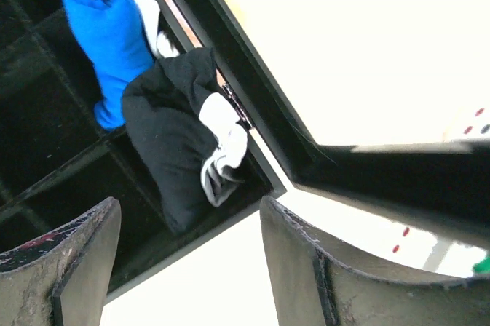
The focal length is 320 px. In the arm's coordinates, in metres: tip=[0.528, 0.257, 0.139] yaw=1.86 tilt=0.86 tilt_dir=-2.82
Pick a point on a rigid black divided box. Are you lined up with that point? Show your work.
Rigid black divided box: pixel (6, 159)
Where the gripper would land if it went straight down: (194, 192)
Gap right in the image ~ -0.135 m
Gap up in the image ~ 0.018 m
Image right, in the arm's axes = (cos(yaw), sin(yaw)) = (cos(1.86), sin(1.86)) = (-0.285, 0.958)
Image up, in the arm's axes = (-sin(yaw), cos(yaw)) = (-0.958, -0.285)
Move = gap right * image right + gap up * image up = -0.135 * (-0.285, 0.958) + 0.018 * (-0.958, -0.285) = (0.021, -0.134) m
Target = tip + move = (0.528, 0.257) + (0.021, -0.134) = (0.549, 0.123) m
Distance to move = sqrt(0.021**2 + (-0.134)**2) = 0.136 m
Lined up (within 0.02 m)? 0.136 >= 0.02, so no
